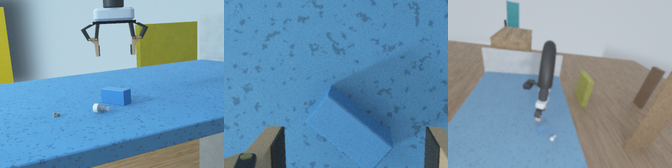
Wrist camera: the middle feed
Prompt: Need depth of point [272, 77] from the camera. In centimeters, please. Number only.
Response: 27.2

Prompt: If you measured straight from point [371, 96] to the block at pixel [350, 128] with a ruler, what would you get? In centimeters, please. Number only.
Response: 4.1

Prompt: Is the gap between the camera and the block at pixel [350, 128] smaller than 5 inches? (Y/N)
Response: N

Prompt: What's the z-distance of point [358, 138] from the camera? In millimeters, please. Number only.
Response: 243

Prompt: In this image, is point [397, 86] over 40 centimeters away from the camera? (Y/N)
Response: N

